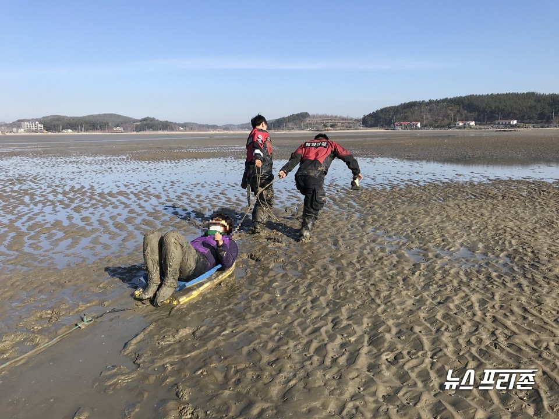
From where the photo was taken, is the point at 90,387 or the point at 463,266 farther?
the point at 463,266

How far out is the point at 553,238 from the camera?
297 inches

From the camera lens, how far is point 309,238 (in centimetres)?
798

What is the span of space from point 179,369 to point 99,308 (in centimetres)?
192

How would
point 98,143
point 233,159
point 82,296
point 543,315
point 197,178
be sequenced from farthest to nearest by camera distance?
point 98,143 → point 233,159 → point 197,178 → point 82,296 → point 543,315

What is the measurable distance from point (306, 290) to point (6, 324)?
12.6ft

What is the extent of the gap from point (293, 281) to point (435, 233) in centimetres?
389

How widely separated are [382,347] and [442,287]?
1930 millimetres

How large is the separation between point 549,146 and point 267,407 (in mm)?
37061

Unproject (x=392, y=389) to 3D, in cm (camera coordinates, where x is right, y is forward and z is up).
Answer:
(102, 344, -162)

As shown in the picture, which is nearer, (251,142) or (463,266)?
(463,266)

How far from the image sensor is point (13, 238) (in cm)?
824

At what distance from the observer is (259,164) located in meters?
8.37

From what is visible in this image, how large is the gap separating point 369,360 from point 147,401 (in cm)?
214

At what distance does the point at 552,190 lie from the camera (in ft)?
41.8

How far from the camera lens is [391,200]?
468 inches

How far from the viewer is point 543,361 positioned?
3744 mm

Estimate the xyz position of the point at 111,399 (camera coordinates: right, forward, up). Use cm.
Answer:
(-149, 338, -168)

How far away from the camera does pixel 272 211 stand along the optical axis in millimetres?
10609

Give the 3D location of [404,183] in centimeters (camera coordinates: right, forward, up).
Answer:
(497, 1509, 105)

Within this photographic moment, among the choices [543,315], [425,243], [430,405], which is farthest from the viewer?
[425,243]

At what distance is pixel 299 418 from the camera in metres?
3.16

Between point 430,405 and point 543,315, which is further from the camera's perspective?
point 543,315
